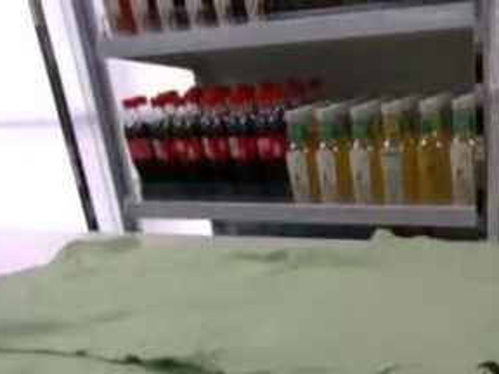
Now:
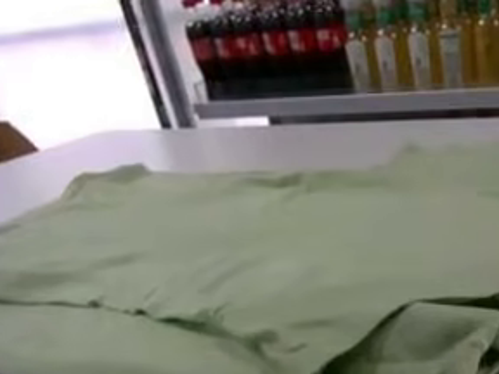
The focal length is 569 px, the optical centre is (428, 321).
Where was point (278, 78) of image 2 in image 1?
[215, 182]
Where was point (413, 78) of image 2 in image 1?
[353, 192]
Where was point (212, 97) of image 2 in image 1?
[147, 197]
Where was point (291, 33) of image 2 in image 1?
[232, 140]
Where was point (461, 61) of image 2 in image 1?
[403, 178]
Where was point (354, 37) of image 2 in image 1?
[295, 148]
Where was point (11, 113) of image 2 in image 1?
out of view
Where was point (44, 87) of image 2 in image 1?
out of view
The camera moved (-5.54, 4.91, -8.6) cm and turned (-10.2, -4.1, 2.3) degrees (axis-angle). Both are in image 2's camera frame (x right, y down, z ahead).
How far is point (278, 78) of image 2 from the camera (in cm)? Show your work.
Match in image 1: (215, 182)
Lens distortion: small
Without the rotation = (215, 182) rotated by (10.2, 4.1, -2.3) degrees = (242, 82)
Parallax in x = 242 - 278 = -36 px
Pixels from centre = 242 - 428 = -186 px
Depth = (focal length × move right - pixels from centre × move ahead) / parallax = (569 × (-5.54) - (-186) × (-8.6)) / (-36) = (-3152.26 - 1599.6) / (-36) = -4751.86 / (-36) = 132.0 cm
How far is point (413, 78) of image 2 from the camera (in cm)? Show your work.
Match in image 1: (353, 192)
Lens distortion: small
Without the rotation = (353, 192) rotated by (10.2, 4.1, -2.3) degrees = (384, 84)
Parallax in x = 384 - 413 = -29 px
Pixels from centre = 384 - 428 = -44 px
Depth = (focal length × move right - pixels from centre × move ahead) / parallax = (569 × (-5.54) - (-44) × (-8.6)) / (-29) = (-3152.26 - 378.4) / (-29) = -3530.66 / (-29) = 121.7 cm
